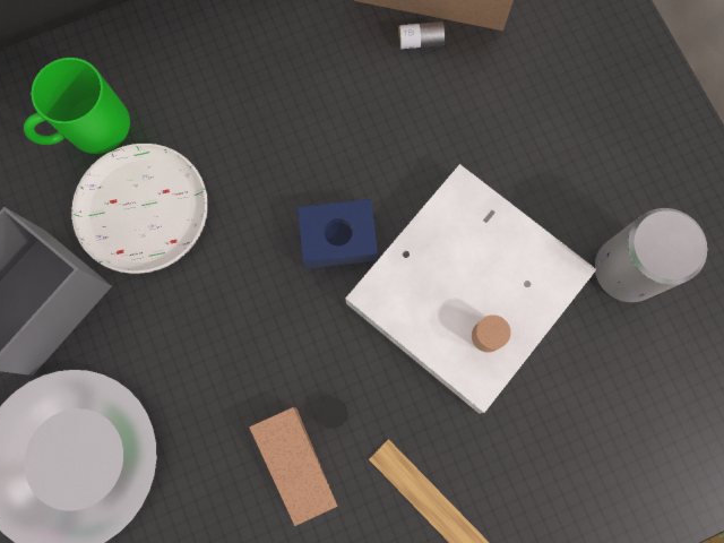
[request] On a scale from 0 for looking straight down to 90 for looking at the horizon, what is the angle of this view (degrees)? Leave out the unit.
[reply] 12
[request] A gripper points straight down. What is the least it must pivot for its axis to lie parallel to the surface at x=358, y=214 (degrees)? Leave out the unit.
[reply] 90
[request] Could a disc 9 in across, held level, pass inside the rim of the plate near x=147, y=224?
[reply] No.
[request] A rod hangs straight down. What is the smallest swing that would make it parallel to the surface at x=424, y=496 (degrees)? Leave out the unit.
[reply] 90
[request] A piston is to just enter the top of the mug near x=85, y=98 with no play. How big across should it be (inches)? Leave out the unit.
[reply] 3
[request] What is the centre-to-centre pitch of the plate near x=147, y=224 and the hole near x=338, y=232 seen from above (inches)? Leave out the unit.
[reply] 9
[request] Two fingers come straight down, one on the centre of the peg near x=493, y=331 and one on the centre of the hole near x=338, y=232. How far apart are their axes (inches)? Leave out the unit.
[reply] 7
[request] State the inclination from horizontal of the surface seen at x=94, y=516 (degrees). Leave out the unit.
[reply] 25
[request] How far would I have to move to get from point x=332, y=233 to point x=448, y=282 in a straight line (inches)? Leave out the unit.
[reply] 5
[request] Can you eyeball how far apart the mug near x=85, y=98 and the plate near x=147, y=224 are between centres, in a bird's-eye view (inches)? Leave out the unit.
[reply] 5
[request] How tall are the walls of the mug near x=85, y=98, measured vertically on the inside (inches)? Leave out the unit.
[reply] 3
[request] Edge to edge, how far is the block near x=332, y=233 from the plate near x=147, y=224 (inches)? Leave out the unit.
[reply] 4
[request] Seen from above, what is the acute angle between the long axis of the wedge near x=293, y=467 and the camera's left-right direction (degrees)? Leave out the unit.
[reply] 66
